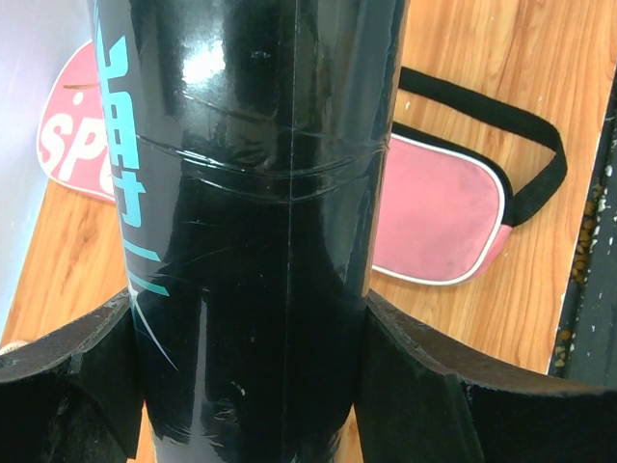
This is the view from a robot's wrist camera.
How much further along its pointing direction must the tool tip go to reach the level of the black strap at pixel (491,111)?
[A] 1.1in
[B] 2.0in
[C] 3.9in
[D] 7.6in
D
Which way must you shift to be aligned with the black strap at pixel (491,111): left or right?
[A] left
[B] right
B
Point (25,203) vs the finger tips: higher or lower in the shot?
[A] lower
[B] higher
B
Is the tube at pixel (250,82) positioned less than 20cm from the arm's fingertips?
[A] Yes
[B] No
A
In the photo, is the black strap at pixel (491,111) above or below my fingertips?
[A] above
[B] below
A
